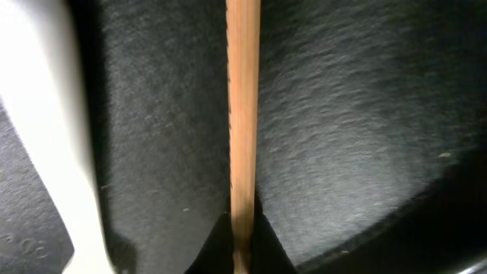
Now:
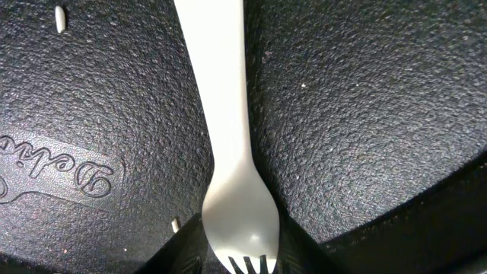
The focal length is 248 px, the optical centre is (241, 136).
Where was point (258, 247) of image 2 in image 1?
out of view
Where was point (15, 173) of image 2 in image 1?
out of view
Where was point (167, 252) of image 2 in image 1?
on the gripper
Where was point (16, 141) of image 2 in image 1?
out of view
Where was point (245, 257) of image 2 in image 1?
out of view
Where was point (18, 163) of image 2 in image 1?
out of view
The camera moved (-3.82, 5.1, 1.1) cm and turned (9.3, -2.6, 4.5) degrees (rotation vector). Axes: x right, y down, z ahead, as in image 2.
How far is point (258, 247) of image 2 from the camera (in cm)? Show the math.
Same point in image 1: out of view, so can't triangulate
Depth by eye ≈ 8.8 cm
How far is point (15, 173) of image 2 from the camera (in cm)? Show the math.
Same point in image 1: out of view, so can't triangulate
Depth by eye ≈ 9.4 cm
